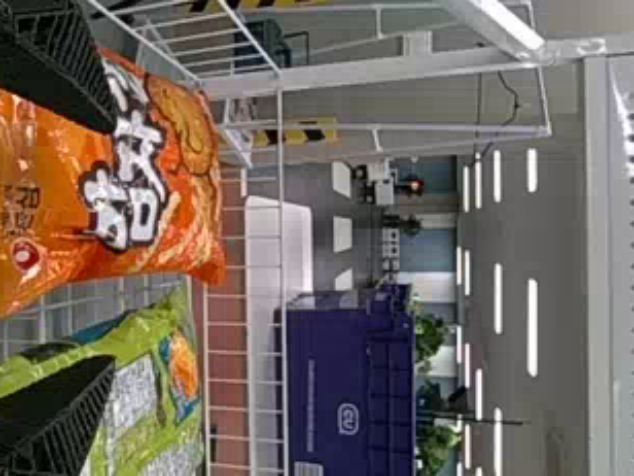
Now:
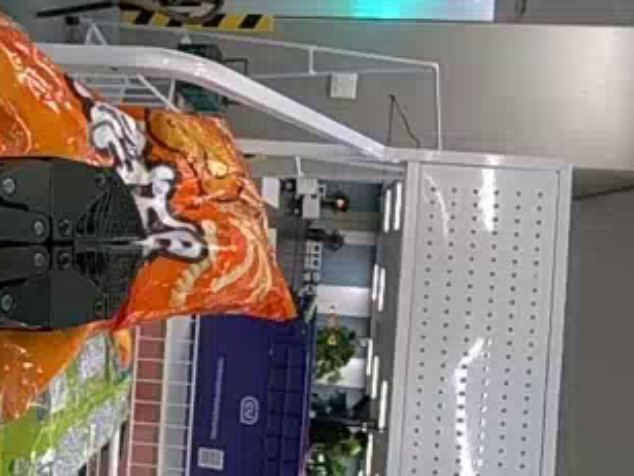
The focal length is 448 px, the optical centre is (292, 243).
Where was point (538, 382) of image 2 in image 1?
out of view
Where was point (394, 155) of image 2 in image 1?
[559, 53]
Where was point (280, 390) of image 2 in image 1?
[383, 394]
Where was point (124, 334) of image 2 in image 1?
[184, 350]
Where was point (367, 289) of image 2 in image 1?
[450, 273]
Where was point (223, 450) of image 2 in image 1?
[322, 464]
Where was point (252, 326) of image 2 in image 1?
[345, 324]
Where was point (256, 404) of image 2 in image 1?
[355, 412]
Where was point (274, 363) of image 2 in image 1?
[373, 364]
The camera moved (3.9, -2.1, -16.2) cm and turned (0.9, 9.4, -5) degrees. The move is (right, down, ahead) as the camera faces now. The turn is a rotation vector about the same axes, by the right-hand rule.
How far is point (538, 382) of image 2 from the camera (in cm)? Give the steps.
Same point in image 1: out of view, so can't triangulate
Estimated depth ~ 52.1 cm
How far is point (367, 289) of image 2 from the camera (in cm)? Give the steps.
Same point in image 1: (450, 273)
Lens distortion: small
With the camera's turn undone = (450, 273) rotated by (-0.9, -9.4, 5) degrees = (368, 289)
Shift in x = 368 - 367 = 1 px, too small to triangulate
Estimated depth ~ 844.1 cm
